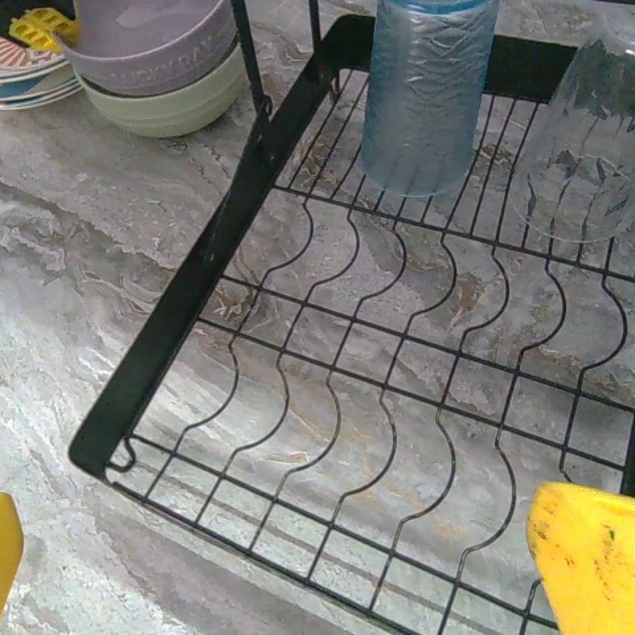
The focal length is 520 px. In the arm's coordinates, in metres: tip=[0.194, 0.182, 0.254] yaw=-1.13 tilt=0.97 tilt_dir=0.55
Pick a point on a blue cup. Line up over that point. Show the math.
Blue cup: pixel (425, 93)
Going straight down, the gripper lands at: (338, 582)
Error right in the image ≈ 0.081 m
Error up in the image ≈ 0.263 m
Image right, in the arm's axes = (cos(yaw), sin(yaw)) = (cos(-1.13), sin(-1.13)) = (0.427, -0.904)
Image up, in the arm's axes = (-sin(yaw), cos(yaw)) = (0.904, 0.427)
Move = error right * image right + error up * image up = 0.081 * (0.427, -0.904) + 0.263 * (0.904, 0.427) = (0.272, 0.039) m
Target = tip + move = (0.194, 0.182) + (0.272, 0.039) = (0.466, 0.221) m
Distance to move = sqrt(0.272^2 + 0.039^2) = 0.275 m
Already lined up (within 0.02 m)? 0.275 >= 0.02, so no
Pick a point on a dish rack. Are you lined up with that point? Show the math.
Dish rack: pixel (173, 304)
Going straight down, the gripper lands at: (338, 582)
Error right in the image ≈ -0.088 m
Error up in the image ≈ 0.158 m
Image right, in the arm's axes = (cos(yaw), sin(yaw)) = (cos(-1.13), sin(-1.13)) = (0.427, -0.904)
Image up, in the arm's axes = (-sin(yaw), cos(yaw)) = (0.904, 0.427)
Move = error right * image right + error up * image up = -0.088 * (0.427, -0.904) + 0.158 * (0.904, 0.427) = (0.105, 0.147) m
Target = tip + move = (0.194, 0.182) + (0.105, 0.147) = (0.299, 0.329) m
Distance to move = sqrt(0.105^2 + 0.147^2) = 0.181 m
Lined up (within 0.02 m)? 0.181 >= 0.02, so no
